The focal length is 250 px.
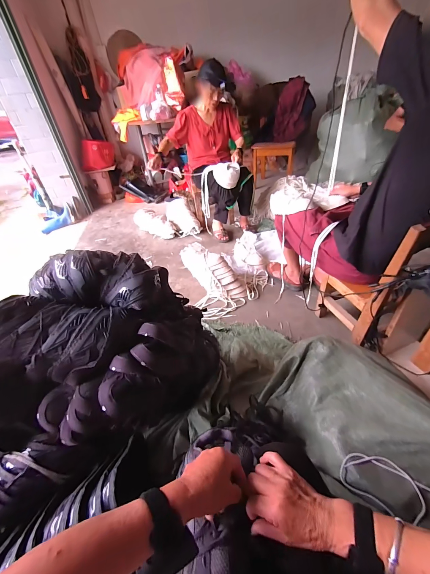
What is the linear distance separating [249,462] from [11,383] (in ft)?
2.10

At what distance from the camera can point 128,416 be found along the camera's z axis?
2.369 ft

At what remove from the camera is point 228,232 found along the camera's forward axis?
6.677 ft

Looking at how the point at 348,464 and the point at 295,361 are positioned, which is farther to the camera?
the point at 295,361

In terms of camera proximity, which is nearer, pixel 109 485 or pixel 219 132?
pixel 109 485

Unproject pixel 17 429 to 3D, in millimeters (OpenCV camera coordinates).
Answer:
(-538, 388, 685)

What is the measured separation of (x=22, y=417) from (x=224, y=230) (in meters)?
1.69

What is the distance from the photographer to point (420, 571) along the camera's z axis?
0.879ft

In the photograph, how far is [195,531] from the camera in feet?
1.21

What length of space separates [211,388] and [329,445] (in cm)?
40.0

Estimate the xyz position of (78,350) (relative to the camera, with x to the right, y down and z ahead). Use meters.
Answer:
(-0.313, 0.146, 0.576)

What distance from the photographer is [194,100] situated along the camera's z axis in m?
1.84

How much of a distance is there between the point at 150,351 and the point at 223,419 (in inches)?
17.40

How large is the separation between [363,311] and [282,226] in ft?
1.71

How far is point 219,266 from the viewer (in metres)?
1.37

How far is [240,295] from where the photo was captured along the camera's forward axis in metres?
1.43

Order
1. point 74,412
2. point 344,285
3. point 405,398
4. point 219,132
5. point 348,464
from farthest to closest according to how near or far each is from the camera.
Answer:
point 219,132, point 344,285, point 405,398, point 348,464, point 74,412

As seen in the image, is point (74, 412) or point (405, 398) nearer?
point (74, 412)

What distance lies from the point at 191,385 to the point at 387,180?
0.86m

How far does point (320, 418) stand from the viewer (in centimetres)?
76.0

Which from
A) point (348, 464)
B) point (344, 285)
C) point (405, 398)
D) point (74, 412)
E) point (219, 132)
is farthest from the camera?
point (219, 132)

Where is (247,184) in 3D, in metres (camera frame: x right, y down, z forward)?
(0.239, -0.747, 1.829)

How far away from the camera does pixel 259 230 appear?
2.11 m
